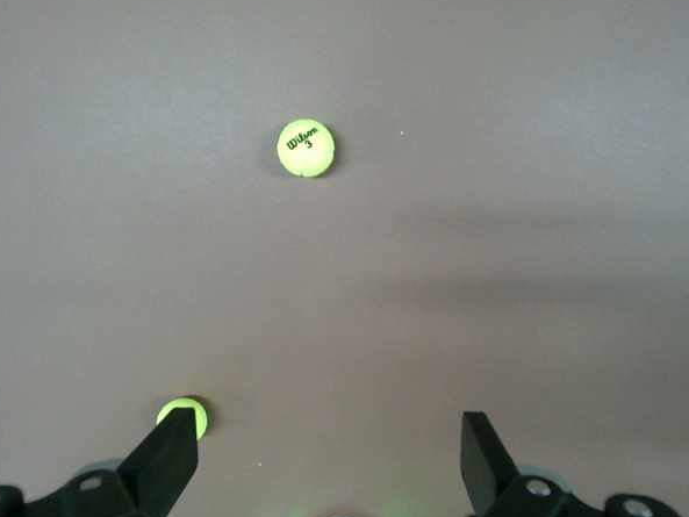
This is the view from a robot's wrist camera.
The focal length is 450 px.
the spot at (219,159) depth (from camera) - 59.1 cm
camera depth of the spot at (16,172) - 59.9 cm
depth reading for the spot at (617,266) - 61.2 cm
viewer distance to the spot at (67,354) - 65.2 cm
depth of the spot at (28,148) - 59.3 cm
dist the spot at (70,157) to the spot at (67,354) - 28.0 cm
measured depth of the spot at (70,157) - 59.4 cm
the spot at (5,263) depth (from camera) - 62.5 cm
